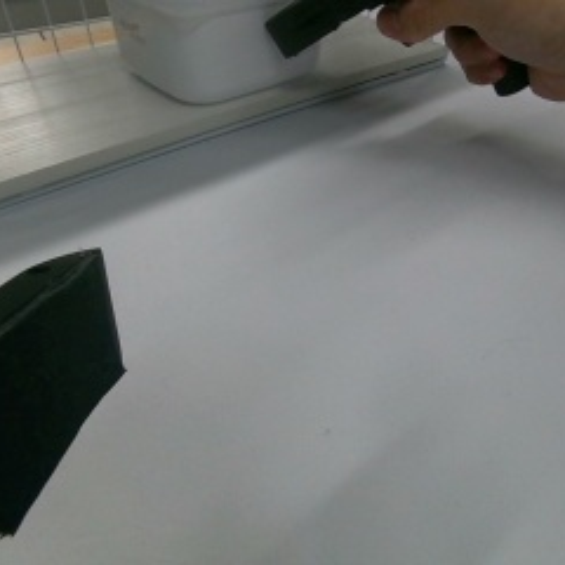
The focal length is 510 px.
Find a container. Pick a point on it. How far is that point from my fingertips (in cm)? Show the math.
Where the fingertips would meet: at (370, 291), depth ≈ 11.2 cm
Container: at (198, 48), depth ≈ 29.6 cm
Forward = object depth − fingertip depth = 29.6 − 11.2 = 18.4 cm
Right of the fingertips ≈ -8.3 cm
Down from the fingertips ≈ -13.8 cm
Straight-line distance = √(forward² + right² + down²) = √(18.4² + (-8.3)² + (-13.8)²) = 24.5 cm
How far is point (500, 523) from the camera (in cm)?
15.5
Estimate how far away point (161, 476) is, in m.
0.161
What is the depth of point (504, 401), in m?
0.188
